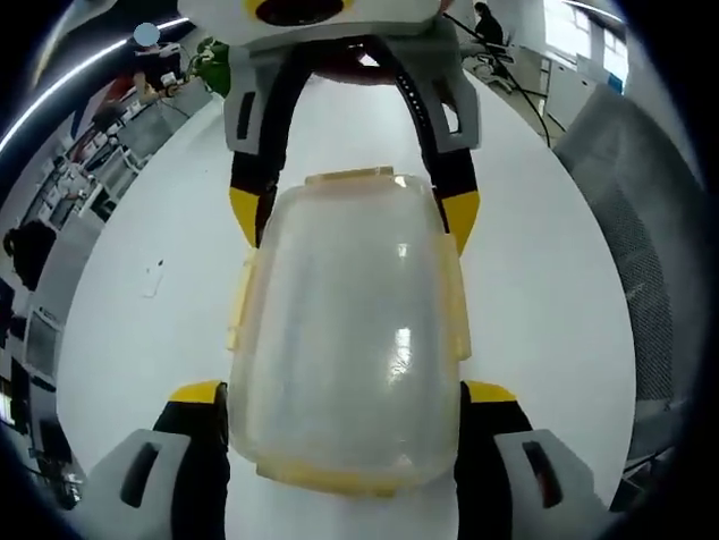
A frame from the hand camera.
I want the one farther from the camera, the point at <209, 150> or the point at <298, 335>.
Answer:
the point at <209, 150>
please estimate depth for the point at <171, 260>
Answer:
26.5 cm
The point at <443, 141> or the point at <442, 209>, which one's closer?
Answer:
the point at <443, 141>
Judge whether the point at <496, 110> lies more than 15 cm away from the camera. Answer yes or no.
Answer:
yes
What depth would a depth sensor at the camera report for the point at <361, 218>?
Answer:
17.3 cm
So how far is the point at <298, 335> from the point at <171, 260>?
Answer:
26.5 cm
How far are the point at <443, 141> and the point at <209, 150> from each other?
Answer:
57.3 cm
